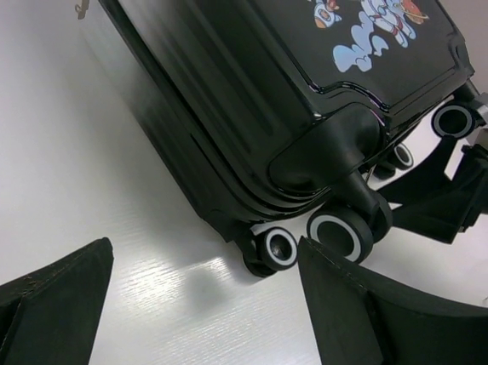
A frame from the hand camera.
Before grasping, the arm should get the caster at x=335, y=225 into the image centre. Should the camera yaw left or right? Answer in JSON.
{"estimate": "right"}
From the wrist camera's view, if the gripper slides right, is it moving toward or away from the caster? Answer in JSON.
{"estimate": "toward"}
